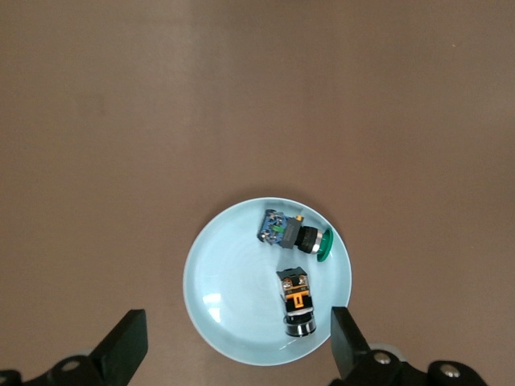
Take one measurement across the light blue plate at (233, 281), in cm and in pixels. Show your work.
Real size ~ 18.6 cm
Edge pixels: (225, 355), (307, 206)
Size in pixels = sqrt((307 - 225)**2 + (355 - 206)**2) = 170 px
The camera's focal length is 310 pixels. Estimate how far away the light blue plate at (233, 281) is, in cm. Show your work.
Depth = focal length * real size / size in pixels = 310 * 18.6 / 170 = 33.9 cm
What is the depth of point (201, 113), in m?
0.347
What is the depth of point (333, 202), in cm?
36.3
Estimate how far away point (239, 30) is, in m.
0.350
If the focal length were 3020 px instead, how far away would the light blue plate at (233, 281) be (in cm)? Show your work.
Depth = focal length * real size / size in pixels = 3020 * 18.6 / 170 = 330.4 cm
